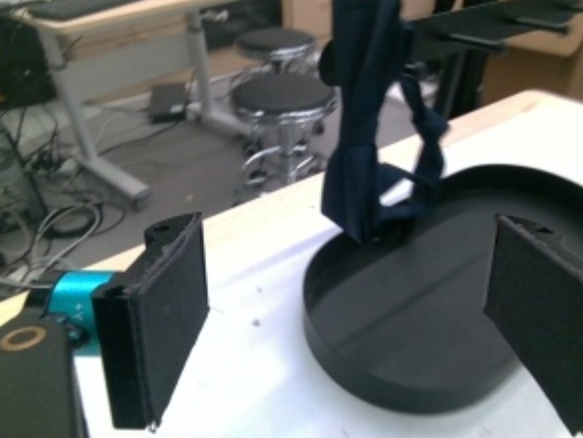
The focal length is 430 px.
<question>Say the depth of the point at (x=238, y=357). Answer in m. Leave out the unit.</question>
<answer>0.30</answer>
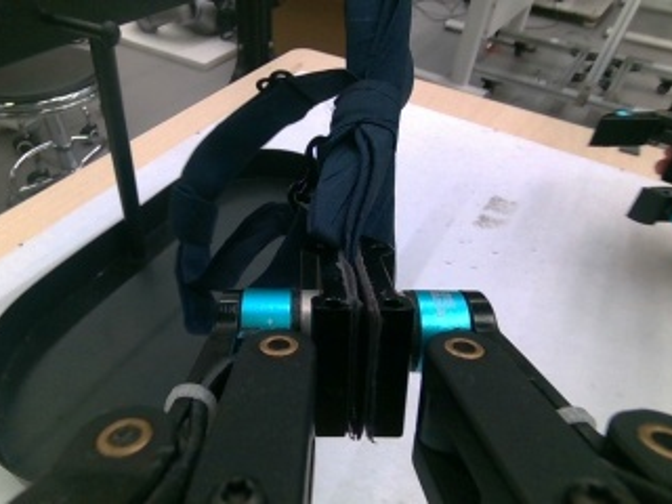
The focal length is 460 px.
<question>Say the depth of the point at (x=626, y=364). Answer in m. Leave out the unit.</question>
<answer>0.31</answer>
